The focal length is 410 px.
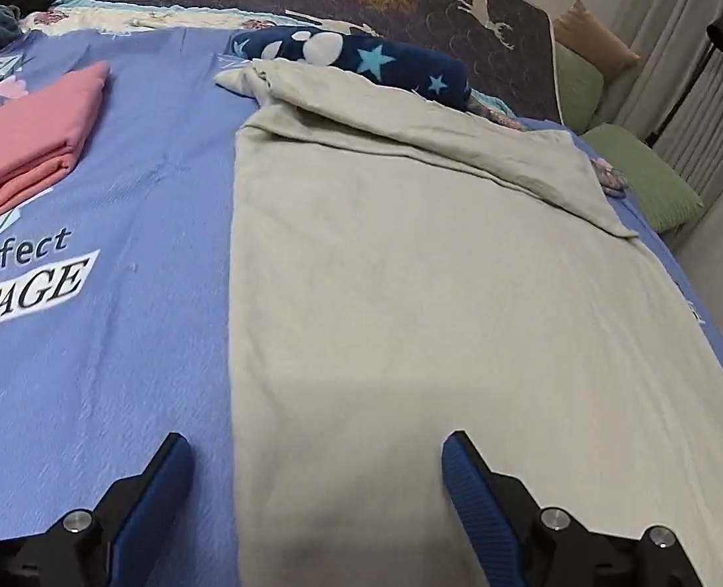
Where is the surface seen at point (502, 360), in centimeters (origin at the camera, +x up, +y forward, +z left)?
(-2.8, 16.8, -6.2)

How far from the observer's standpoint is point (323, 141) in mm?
258

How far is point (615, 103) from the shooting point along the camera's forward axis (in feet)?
4.638

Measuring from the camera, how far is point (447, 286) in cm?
18.9

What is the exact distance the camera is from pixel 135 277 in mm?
153

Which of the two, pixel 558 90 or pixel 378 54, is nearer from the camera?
pixel 378 54

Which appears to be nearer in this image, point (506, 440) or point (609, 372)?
point (506, 440)

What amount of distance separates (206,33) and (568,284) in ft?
2.544

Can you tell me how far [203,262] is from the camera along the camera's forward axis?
16.2 centimetres

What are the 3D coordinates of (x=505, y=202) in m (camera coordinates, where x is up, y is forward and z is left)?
(0.072, 0.298, -0.112)

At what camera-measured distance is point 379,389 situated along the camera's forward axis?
0.448ft

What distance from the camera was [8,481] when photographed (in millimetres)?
85

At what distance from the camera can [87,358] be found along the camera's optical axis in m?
0.124

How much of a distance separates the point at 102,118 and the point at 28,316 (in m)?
0.301

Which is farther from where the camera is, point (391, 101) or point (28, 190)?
point (391, 101)

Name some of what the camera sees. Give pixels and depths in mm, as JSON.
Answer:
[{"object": "folded pink garment", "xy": [8, 162], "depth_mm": 235}, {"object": "pale grey-beige garment", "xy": [444, 314], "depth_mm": 175}, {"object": "star-patterned navy cloth", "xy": [358, 60], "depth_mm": 511}, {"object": "blue bedspread", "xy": [61, 406], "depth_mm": 109}]

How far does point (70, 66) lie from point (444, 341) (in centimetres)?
69.7

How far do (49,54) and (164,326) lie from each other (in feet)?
2.414
